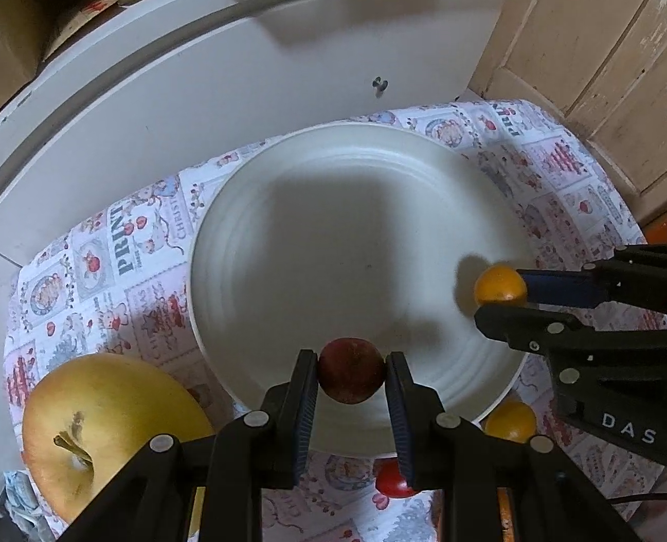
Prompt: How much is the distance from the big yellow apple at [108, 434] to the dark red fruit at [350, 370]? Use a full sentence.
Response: From the big yellow apple at [108, 434] to the dark red fruit at [350, 370] it is 9.1 centimeters.

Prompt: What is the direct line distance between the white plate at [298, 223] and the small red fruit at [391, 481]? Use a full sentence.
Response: The straight-line distance between the white plate at [298, 223] and the small red fruit at [391, 481] is 14.8 centimeters.

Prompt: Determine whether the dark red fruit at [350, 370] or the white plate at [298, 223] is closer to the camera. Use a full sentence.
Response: Checking the dark red fruit at [350, 370] against the white plate at [298, 223], the one with less depth is the dark red fruit.

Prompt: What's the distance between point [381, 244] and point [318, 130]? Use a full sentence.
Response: Going straight from point [381, 244] to point [318, 130] covers 8.2 centimeters.

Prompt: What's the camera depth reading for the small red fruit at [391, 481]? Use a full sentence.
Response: Judging by eye, the small red fruit at [391, 481] is 12.7 centimeters from the camera.

